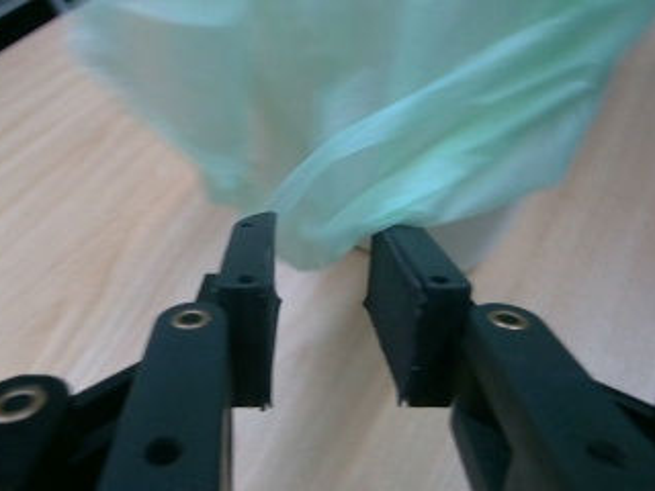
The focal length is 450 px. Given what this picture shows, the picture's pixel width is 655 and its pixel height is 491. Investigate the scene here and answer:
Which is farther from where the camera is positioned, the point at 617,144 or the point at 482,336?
the point at 617,144

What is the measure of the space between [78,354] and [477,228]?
7.82 inches

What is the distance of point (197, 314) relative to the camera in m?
0.074

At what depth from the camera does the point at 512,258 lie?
8.51 inches

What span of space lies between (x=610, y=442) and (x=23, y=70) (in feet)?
1.718

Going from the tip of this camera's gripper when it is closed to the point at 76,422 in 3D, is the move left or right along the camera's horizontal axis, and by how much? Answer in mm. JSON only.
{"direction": "left", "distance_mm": 35}

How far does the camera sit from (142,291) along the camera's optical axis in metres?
0.228

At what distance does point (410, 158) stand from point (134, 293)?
17.9cm

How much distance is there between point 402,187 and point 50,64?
450 millimetres

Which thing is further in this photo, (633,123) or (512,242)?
(633,123)

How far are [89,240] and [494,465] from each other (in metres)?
0.255

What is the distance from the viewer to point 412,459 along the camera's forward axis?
168 millimetres

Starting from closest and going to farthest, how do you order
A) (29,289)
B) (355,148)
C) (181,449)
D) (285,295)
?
(181,449), (355,148), (285,295), (29,289)

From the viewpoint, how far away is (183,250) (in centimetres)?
24.3

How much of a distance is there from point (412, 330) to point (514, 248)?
15.6cm

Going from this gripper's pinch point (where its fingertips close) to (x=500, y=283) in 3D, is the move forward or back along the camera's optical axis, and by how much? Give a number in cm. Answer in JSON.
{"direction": "forward", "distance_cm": 9.5}

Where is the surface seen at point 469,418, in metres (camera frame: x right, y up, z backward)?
(0.024, -0.030, -0.078)

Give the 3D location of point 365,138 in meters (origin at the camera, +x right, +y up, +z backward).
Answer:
(0.008, 0.024, -0.102)

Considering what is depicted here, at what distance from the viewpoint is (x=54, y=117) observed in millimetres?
348

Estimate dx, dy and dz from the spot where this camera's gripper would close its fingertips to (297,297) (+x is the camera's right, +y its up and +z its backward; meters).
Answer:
(-0.014, -0.018, -0.102)

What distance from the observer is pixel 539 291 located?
0.204 metres

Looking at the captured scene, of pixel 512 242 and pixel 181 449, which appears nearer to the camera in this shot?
pixel 181 449

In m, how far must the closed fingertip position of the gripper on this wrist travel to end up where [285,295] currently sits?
0.107

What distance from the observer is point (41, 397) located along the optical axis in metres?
0.057

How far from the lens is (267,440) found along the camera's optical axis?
17.7cm

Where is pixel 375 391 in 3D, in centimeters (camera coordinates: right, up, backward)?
(1.9, -6.0, -18.5)

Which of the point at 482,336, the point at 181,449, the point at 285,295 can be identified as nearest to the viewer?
the point at 181,449
